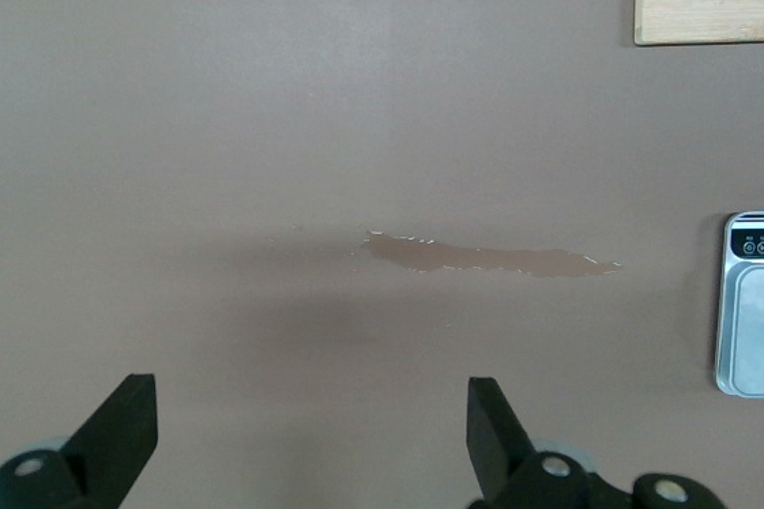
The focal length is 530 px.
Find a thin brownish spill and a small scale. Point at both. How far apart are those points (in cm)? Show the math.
Thin brownish spill: at (414, 252), depth ≈ 57.6 cm
Small scale: at (746, 346), depth ≈ 54.9 cm
Offset across the image ≈ 35.9 cm
Depth offset = 57.6 - 54.9 = 2.7 cm
Total distance = sqrt(offset across the image^2 + depth offset^2) = sqrt(35.9^2 + 2.7^2) = 36.0 cm
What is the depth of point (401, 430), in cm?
60.3
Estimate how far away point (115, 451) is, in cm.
12.4
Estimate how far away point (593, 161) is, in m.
0.56
